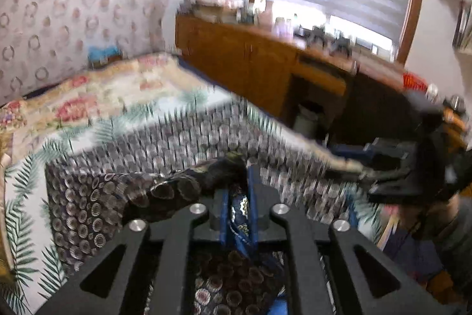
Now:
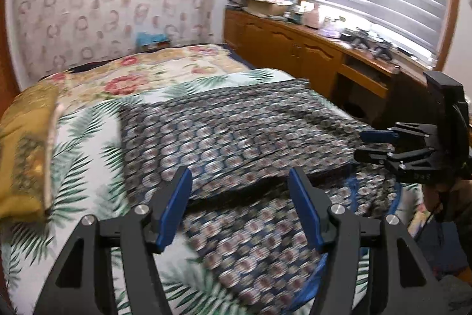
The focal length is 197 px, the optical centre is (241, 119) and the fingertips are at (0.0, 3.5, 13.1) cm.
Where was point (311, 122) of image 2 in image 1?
[245, 156]
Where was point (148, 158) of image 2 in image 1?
[71, 228]
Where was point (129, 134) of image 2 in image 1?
[53, 199]
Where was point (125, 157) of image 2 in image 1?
[53, 225]
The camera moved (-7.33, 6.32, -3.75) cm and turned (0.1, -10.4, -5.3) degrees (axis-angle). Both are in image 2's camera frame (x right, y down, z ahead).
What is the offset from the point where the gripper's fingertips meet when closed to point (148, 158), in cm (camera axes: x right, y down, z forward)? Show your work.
Match in image 1: (71, 228)
Lens distortion: too large to triangulate
Estimated depth ~ 24.5 cm
Right of the camera ~ -12.7 cm
Down from the camera ~ 5.4 cm
From the fingertips = (right, down, depth) - fingertips = (-12.7, 5.4, 24.5) - (0.0, 3.5, 13.1) = (-12.7, 1.9, 11.4) cm
Between the fingers? no
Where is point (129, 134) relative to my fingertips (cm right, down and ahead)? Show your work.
Match in image 1: (53, 199)
Lens distortion: too large to triangulate
Estimated depth ~ 27.1 cm
Right of the camera ~ -17.4 cm
Down from the camera ~ 2.4 cm
From the fingertips = (right, down, depth) - fingertips = (-17.4, 2.4, 27.1) - (0.0, 3.5, 13.1) = (-17.4, -1.1, 14.0) cm
Between the fingers? no
